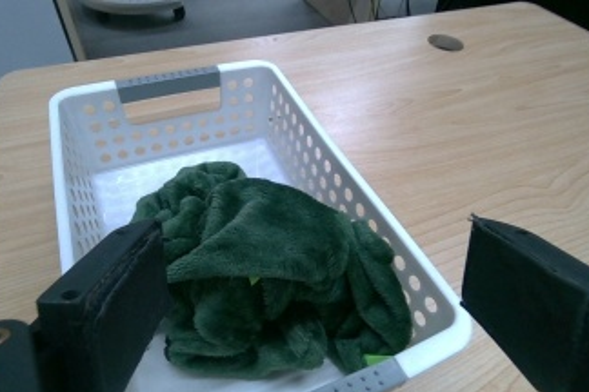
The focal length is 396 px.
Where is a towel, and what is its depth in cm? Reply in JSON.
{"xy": [272, 264], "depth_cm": 18.2}
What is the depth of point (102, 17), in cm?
177.7
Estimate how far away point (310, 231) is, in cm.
19.6
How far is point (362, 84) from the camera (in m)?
0.453
